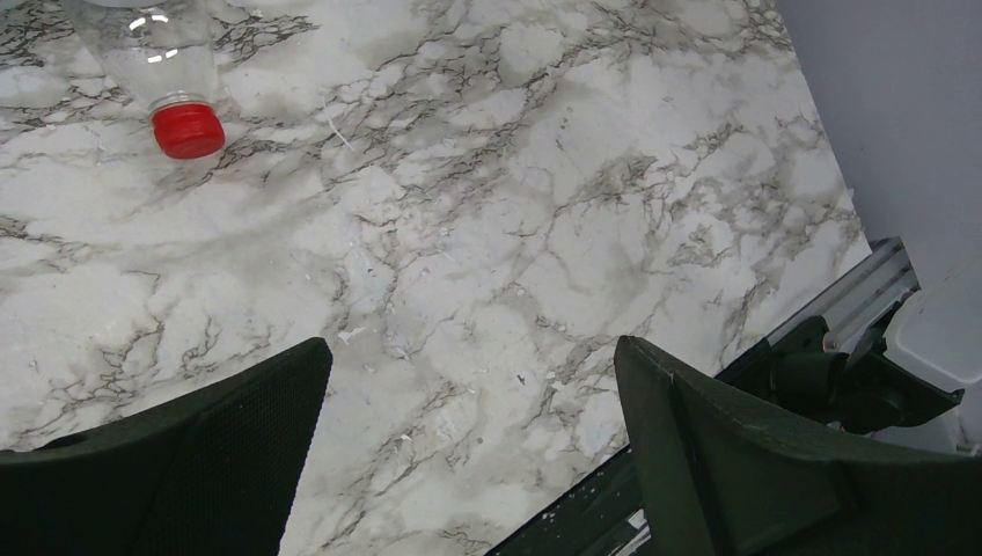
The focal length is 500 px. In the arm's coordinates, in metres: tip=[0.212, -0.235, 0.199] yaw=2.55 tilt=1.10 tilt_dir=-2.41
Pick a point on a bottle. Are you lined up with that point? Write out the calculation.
Bottle: pixel (145, 35)
Spot straight below the gripper: (350, 359)
Gap right in the picture ≈ -0.128 m
Gap up in the picture ≈ 0.186 m
Picture right, in the arm's axes = (cos(yaw), sin(yaw)) = (cos(2.55), sin(2.55)) = (-0.830, 0.558)
Picture up, in the arm's axes = (-sin(yaw), cos(yaw)) = (-0.558, -0.830)
Move = gap right × picture right + gap up × picture up = -0.128 × (-0.830, 0.558) + 0.186 × (-0.558, -0.830) = (0.002, -0.226) m
Target = tip + move = (0.212, -0.235) + (0.002, -0.226) = (0.214, -0.461) m
Distance to move = √(0.002² + (-0.226)²) = 0.226 m
Lined up (within 0.02 m)? 0.226 ≥ 0.02, so no
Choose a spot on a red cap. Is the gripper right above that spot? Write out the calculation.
Red cap: pixel (189, 132)
Spot straight below the gripper: (350, 359)
Gap right in the picture ≈ -0.095 m
Gap up in the picture ≈ 0.113 m
Picture right, in the arm's axes = (cos(yaw), sin(yaw)) = (cos(2.55), sin(2.55)) = (-0.830, 0.558)
Picture up, in the arm's axes = (-sin(yaw), cos(yaw)) = (-0.558, -0.830)
Move = gap right × picture right + gap up × picture up = -0.095 × (-0.830, 0.558) + 0.113 × (-0.558, -0.830) = (0.016, -0.147) m
Target = tip + move = (0.212, -0.235) + (0.016, -0.147) = (0.228, -0.382) m
Distance to move = √(0.016² + (-0.147)²) = 0.148 m
Lined up (within 0.02 m)? 0.148 ≥ 0.02, so no
